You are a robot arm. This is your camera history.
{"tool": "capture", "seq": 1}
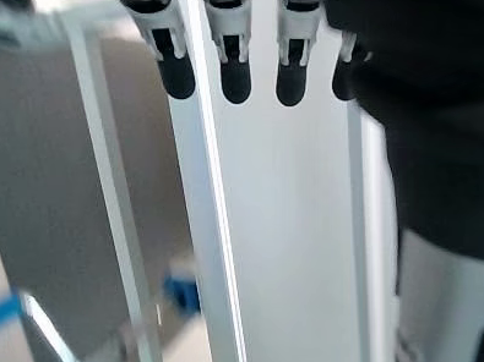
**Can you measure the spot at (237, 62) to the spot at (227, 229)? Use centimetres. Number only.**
18.3

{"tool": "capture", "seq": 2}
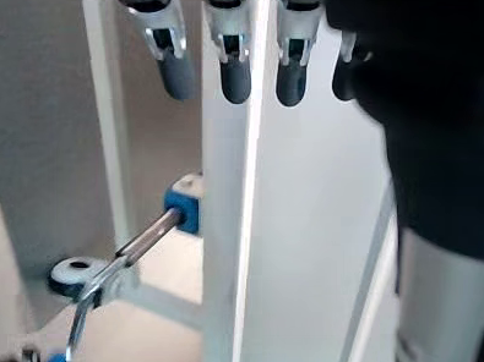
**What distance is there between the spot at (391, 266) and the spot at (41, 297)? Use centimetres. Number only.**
66.9

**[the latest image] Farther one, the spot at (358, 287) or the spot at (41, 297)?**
spot at (41, 297)

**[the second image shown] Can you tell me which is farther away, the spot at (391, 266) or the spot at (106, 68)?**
spot at (106, 68)

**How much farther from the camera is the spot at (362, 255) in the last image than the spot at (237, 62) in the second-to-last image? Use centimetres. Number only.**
12.7

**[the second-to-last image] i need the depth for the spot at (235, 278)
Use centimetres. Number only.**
32.8

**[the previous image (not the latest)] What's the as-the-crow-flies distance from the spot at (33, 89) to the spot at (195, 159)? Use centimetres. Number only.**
45.2

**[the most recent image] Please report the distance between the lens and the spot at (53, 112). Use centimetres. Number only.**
67.1

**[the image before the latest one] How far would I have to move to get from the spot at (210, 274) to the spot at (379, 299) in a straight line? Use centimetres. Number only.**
16.0

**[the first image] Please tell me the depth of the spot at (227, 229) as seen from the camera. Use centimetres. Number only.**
32.5

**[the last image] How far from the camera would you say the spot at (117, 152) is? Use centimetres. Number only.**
62.1

